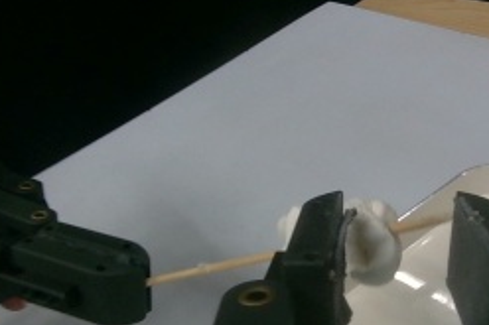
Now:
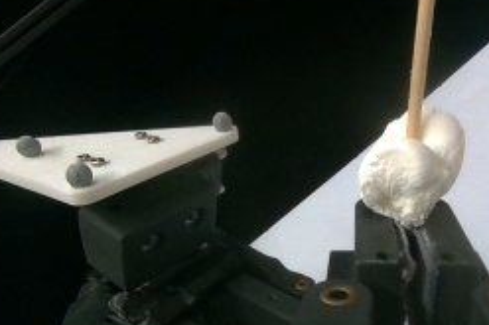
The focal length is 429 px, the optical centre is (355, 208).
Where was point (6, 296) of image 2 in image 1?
out of view
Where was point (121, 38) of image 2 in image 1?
out of view
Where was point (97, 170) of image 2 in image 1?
out of view
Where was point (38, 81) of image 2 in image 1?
out of view
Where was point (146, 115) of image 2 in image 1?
out of view
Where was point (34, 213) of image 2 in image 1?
out of view
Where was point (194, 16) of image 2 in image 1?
out of view
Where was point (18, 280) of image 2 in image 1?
out of view
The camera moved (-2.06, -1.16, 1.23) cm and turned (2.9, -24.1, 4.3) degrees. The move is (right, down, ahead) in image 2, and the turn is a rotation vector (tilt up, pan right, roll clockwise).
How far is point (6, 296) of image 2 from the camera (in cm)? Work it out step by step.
Match in image 1: out of view, so can't triangulate
Estimated depth ≈ 89.5 cm
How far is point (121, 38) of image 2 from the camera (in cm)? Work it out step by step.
Match in image 1: out of view, so can't triangulate
Estimated depth ≈ 83.9 cm
